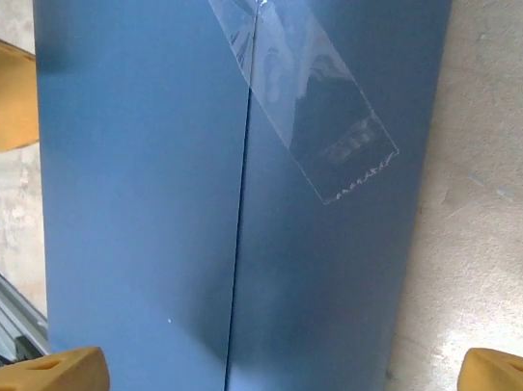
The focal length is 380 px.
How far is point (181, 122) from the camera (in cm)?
10.2
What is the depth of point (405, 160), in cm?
10.8
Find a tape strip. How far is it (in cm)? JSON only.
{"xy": [322, 116], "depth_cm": 8.4}
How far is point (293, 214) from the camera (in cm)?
8.8
